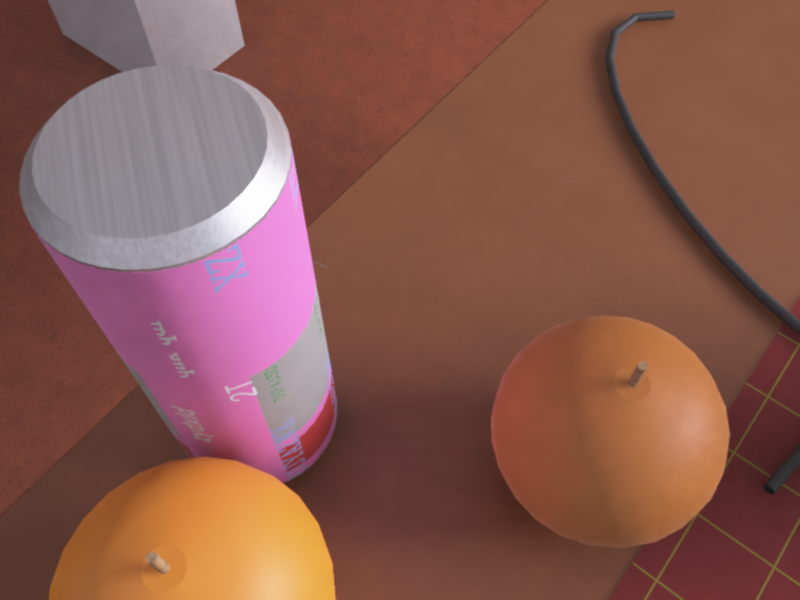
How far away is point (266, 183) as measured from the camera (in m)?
0.14

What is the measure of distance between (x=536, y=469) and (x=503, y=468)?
0.02 meters

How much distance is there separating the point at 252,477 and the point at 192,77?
3.92 inches

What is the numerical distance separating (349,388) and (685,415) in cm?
11.5

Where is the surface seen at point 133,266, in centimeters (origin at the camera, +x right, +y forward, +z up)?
(-4.8, 13.7, 0.6)

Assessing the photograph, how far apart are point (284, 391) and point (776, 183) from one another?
0.760 feet

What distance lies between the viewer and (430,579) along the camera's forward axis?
23.4 centimetres

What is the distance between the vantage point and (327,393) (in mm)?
231

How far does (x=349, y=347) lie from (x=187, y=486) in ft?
0.33

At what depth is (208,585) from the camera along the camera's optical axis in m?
0.17

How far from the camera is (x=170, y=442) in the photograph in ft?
0.84

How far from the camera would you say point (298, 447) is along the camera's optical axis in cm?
23.0

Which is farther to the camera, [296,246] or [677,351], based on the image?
[677,351]

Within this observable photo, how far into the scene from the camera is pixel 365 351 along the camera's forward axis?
275 mm

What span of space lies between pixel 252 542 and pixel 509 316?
0.452ft

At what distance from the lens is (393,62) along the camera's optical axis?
1.71m

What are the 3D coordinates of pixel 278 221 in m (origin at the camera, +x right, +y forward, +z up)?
(-0.024, 0.150, 0.015)

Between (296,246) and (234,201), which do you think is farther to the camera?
(296,246)

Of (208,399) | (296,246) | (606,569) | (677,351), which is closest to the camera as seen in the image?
(296,246)

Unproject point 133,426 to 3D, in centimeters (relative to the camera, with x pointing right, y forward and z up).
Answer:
(-9.1, 26.0, -4.3)

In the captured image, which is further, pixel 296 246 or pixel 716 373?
pixel 716 373

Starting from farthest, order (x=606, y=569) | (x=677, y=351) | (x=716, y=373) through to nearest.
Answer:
(x=716, y=373) → (x=606, y=569) → (x=677, y=351)

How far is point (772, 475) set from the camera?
247mm
